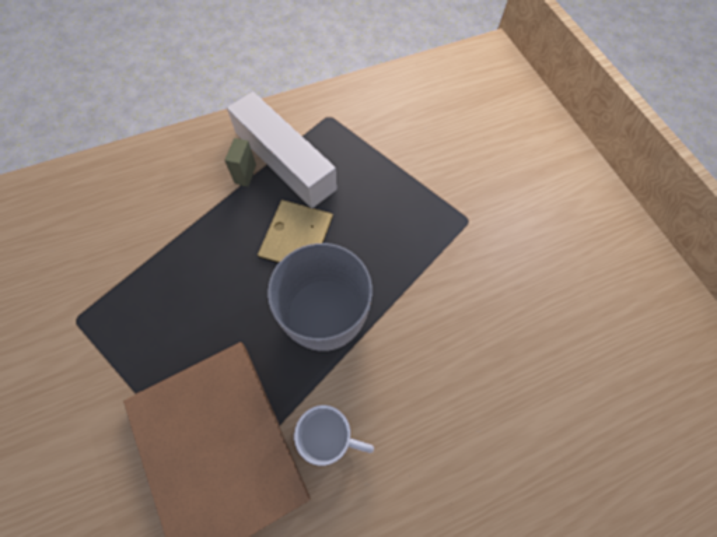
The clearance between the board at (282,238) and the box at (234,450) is 14.7 centimetres.
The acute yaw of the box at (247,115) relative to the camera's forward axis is 45 degrees.
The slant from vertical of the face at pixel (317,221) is 89 degrees.
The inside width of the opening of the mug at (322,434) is 6.6 centimetres.
